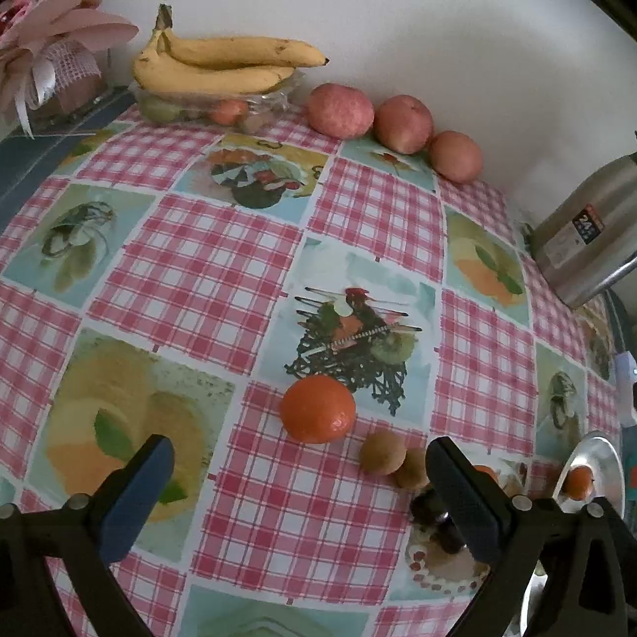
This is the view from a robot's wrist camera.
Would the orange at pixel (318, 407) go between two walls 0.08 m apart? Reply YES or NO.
YES
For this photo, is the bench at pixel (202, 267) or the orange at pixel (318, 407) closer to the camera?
That would be the orange.
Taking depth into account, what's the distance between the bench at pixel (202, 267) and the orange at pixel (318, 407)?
About 0.124 m.
